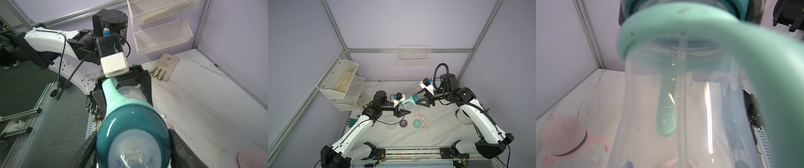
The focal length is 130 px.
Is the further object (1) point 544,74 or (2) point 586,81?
(2) point 586,81

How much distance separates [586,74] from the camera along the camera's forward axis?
0.781m

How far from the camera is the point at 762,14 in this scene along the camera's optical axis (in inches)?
2.03

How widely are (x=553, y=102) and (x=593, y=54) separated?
12.04 inches

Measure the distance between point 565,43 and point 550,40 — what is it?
6.2 centimetres

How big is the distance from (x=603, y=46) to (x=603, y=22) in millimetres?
125

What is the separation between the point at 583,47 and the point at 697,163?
0.784 metres

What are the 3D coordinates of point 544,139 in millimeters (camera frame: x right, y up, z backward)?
(-235, -100, -277)

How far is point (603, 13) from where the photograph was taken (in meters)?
0.704

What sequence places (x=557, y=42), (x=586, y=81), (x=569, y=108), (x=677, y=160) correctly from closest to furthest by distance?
(x=677, y=160) → (x=569, y=108) → (x=557, y=42) → (x=586, y=81)

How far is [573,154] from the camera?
0.302 m

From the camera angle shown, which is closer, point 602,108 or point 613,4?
point 602,108

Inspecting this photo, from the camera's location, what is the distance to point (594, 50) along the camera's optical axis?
0.808 meters

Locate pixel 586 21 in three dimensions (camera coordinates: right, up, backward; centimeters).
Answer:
(-40.2, 28.4, -72.7)

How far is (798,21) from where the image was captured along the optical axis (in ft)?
0.863

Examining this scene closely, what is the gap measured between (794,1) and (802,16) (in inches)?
1.42

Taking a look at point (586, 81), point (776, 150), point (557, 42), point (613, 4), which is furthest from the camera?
point (586, 81)

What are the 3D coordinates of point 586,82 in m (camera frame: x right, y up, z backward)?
(-0.404, 0.005, -0.715)

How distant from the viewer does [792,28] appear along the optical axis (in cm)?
27.9

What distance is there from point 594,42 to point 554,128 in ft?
2.003

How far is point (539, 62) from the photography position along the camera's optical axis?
563mm

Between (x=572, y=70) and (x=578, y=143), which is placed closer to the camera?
(x=578, y=143)

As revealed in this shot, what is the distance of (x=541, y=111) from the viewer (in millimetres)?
575
